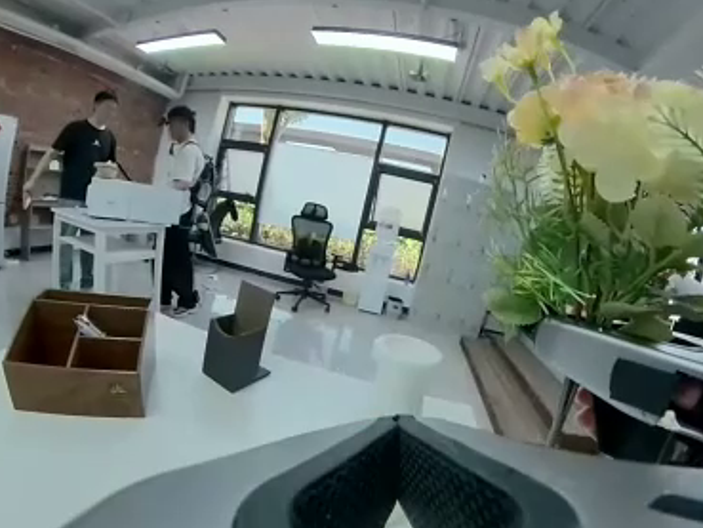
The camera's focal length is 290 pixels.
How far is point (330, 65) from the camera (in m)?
3.006
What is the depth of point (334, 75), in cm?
325.4
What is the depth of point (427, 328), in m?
3.305
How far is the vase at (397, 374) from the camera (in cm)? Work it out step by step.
Physical size ≈ 5.0 cm
Endpoints: (376, 374), (433, 374)
Size in the image = 433 − 376 = 57 px
Depth = focal length × physical size ÷ size in the image = 290 × 5.0 ÷ 57 = 25.4 cm
